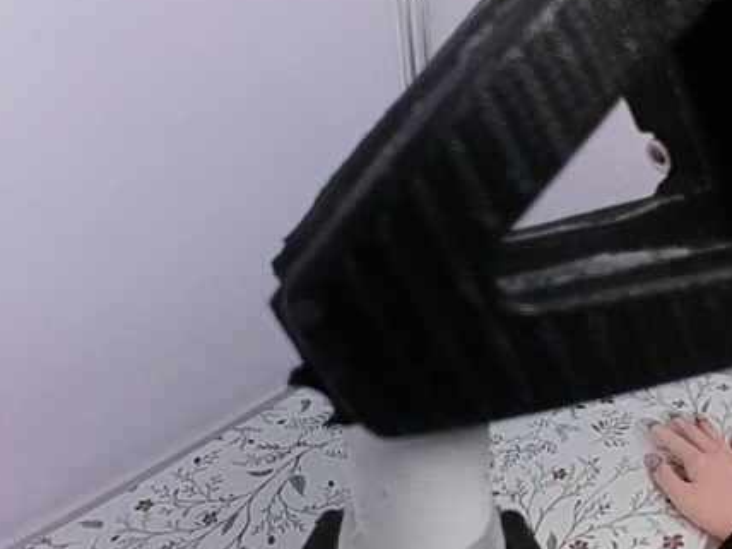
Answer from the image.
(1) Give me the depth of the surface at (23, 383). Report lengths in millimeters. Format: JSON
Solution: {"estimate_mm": 482}
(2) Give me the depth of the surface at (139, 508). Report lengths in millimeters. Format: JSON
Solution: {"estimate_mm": 510}
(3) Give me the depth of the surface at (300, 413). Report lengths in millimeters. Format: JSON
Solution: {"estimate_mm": 642}
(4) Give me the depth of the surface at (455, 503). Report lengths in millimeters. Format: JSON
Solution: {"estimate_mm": 64}
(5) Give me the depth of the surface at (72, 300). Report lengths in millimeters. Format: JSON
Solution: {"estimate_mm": 509}
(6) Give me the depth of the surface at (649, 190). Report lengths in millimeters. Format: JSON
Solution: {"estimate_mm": 619}
